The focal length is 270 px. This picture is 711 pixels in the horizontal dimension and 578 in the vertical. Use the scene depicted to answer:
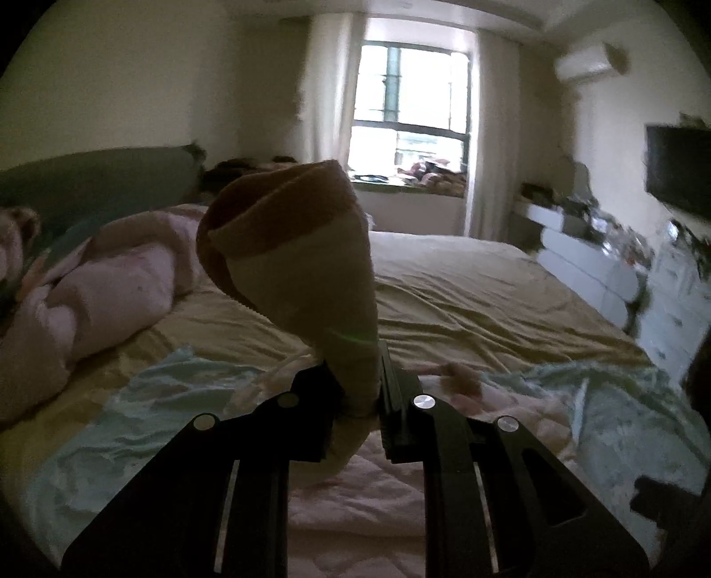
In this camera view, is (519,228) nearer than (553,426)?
No

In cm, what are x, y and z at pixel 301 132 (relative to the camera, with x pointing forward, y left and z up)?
(229.5, 51.2, 143.7)

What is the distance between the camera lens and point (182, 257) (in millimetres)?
722

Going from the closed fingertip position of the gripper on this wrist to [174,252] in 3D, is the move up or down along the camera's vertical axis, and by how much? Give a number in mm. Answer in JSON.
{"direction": "up", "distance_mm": 130}

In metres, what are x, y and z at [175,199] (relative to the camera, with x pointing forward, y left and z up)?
(1.388, 1.128, 0.524)

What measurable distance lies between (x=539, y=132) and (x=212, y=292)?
10.348 feet

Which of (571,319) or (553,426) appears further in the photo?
(571,319)

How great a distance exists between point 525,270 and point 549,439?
100.0 cm

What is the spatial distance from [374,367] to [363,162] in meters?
3.299

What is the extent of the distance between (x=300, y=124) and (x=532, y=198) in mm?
2437

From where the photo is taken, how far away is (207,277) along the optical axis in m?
0.899

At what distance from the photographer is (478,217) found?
8.054 ft

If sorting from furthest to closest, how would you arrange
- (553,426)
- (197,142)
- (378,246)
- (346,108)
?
1. (346,108)
2. (197,142)
3. (378,246)
4. (553,426)

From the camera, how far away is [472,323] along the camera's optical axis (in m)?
0.703

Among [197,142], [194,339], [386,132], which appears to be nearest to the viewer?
[194,339]

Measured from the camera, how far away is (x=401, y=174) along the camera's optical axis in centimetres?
276.0

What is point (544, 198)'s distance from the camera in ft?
7.135

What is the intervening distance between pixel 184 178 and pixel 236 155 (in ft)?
3.534

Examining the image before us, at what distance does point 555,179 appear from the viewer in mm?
2196

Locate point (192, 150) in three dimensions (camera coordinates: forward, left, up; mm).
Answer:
(1569, 1197, 974)

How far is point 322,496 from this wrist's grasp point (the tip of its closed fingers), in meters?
0.245

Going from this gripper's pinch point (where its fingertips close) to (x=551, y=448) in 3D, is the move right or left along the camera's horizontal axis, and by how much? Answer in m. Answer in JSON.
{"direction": "right", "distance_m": 0.301}

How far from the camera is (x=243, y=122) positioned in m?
2.348

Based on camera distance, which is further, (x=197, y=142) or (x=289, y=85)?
(x=289, y=85)

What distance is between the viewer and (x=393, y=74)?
263.7 cm

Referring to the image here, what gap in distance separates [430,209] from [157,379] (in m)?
2.666

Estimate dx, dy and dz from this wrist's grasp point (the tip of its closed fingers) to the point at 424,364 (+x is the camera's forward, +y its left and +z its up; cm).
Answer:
(41.8, -14.6, -13.6)
